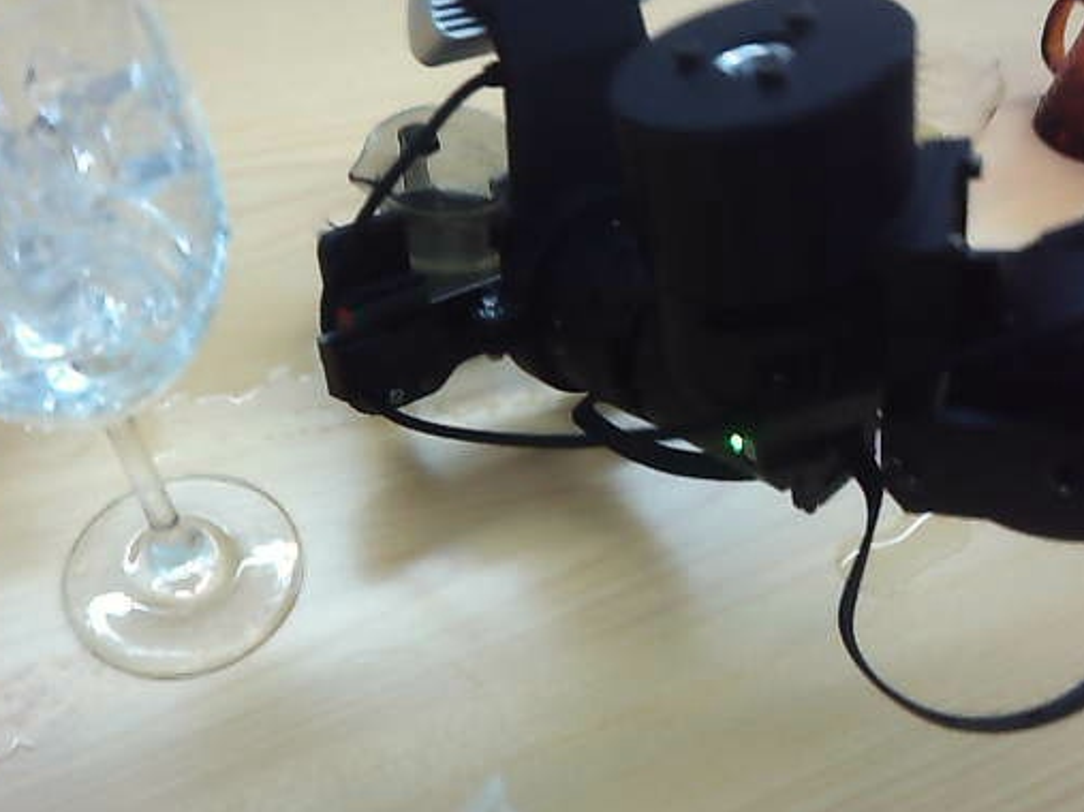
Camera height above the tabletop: 11.0 in
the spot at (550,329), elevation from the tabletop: 2.9 in
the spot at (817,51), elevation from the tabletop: 7.0 in
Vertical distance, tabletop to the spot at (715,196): 6.2 in
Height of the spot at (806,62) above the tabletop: 7.0 in
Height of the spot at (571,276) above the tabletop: 3.6 in
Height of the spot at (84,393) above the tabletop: 5.0 in
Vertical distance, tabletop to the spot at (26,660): 0.0 in
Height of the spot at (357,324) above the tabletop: 2.8 in
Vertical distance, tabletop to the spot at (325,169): 0.0 in
